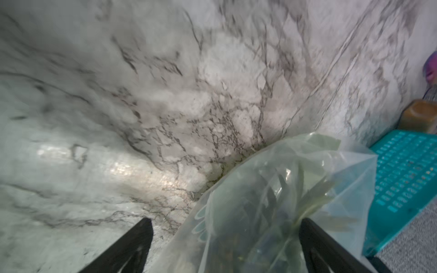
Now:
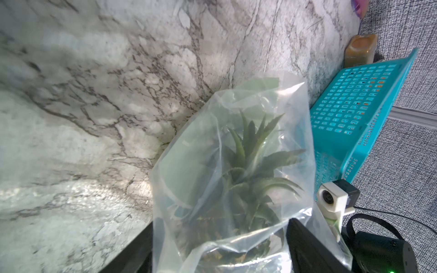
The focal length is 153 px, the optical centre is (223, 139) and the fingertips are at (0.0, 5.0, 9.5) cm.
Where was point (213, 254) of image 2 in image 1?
out of view
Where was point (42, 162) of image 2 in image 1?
[116, 185]
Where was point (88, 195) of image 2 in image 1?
[137, 215]
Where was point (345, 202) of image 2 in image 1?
out of view
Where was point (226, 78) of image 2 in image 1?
[280, 131]
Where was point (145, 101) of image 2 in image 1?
[207, 145]
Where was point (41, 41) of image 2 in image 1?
[149, 96]
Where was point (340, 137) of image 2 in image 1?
[382, 212]
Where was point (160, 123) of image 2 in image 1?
[212, 164]
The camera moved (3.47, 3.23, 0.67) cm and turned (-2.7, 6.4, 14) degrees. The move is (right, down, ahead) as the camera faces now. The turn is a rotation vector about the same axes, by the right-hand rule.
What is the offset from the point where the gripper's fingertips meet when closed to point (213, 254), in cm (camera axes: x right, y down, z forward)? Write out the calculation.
Same point in image 1: out of view, so can't triangulate
Depth by eye ≈ 11.0 cm
Right of the camera ≈ -0.7 cm
Down from the camera ≈ 7.8 cm
Offset = (right, down, depth) - fingertips = (-0.7, 7.8, 11.0) - (0.0, 5.0, 9.5) = (-0.7, 2.8, 1.5) cm
Between the fingers? no
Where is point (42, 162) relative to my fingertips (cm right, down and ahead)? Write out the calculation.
Same point in image 1: (116, 185)
Lens distortion: small
Corrected for the turn = (116, 185) rotated by (2.7, -6.4, -14) degrees = (106, 209)
Shift in x = 106 - 42 = 64 px
Pixels from centre = 106 - 223 = -117 px
Depth = (focal length * move right - pixels from centre * move ahead) / shift = (153 * 3.47 - (-117) * 0.67) / 64 = (530.91 - (-78.39)) / 64 = 609.3 / 64 = 9.5 cm
Right of the camera = (x - centre x) * depth / focal length = (42 - 223) * 9.5 / 153 = -11.2 cm
Down from the camera = (y - centre y) * depth / focal length = (162 - 139) * 9.5 / 153 = 1.4 cm
Offset = (right, down, depth) - fingertips = (-11.2, 1.4, 9.5) - (0.0, 5.0, 9.5) = (-11.2, -3.6, 0.0) cm
Between the fingers? no
